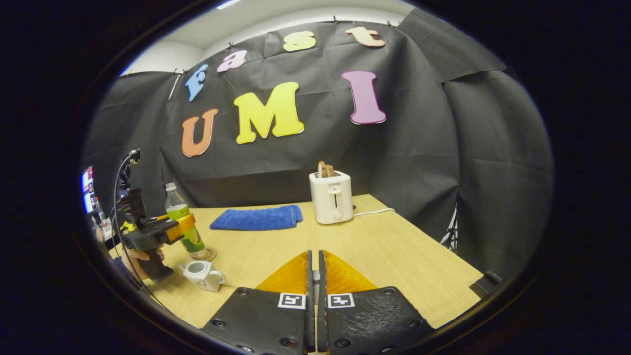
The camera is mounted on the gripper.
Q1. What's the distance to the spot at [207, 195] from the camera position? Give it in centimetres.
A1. 78.0 centimeters

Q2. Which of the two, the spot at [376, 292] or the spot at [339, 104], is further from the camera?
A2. the spot at [339, 104]

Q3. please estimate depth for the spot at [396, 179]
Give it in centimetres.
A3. 62.3 centimeters

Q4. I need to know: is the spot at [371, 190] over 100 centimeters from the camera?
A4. nope

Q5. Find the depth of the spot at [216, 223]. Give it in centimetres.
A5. 52.8 centimeters

